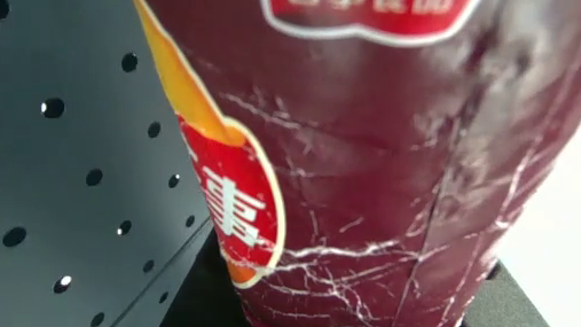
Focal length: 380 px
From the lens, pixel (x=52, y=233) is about 10.6 cm away.
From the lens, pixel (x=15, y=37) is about 8.7 cm away.
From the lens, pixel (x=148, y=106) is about 12.1 cm away.
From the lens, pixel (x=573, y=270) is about 21.8 cm away.
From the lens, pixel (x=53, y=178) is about 10.2 cm away.
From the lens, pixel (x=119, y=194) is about 12.4 cm away.
